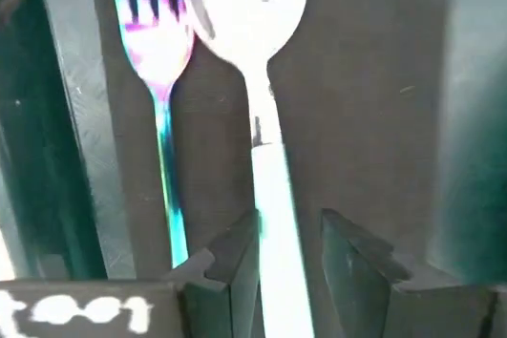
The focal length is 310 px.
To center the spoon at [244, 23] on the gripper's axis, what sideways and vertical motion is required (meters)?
left: 0.017 meters, up: 0.066 meters
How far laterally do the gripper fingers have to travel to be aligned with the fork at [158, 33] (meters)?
left: 0.046 meters
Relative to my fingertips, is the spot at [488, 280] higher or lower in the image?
lower
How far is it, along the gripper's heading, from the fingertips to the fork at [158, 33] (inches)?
0.7 inches
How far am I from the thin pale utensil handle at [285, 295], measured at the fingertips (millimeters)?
35 millimeters
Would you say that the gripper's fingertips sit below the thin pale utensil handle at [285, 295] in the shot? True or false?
false
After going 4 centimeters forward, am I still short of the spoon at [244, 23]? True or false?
false
